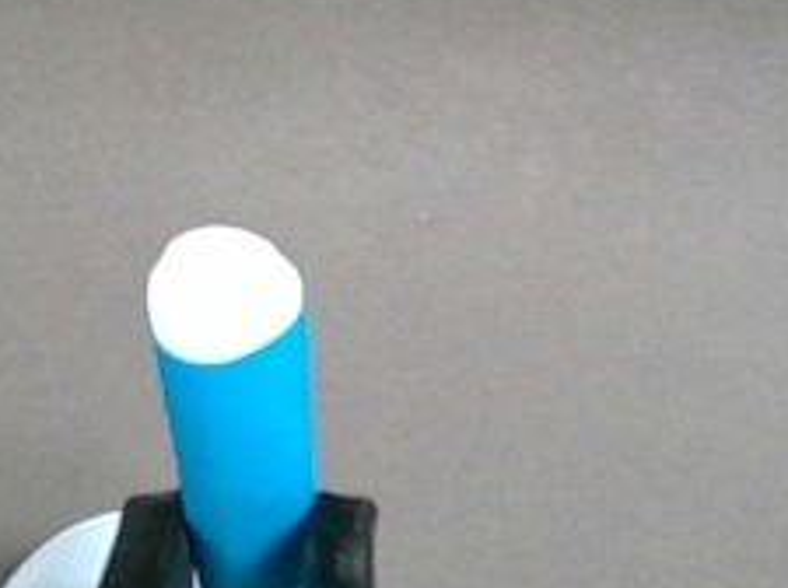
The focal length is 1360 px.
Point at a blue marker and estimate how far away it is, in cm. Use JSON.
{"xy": [222, 288], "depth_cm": 12.8}
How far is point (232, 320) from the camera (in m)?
0.13
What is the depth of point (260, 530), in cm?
14.6
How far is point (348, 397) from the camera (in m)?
0.35
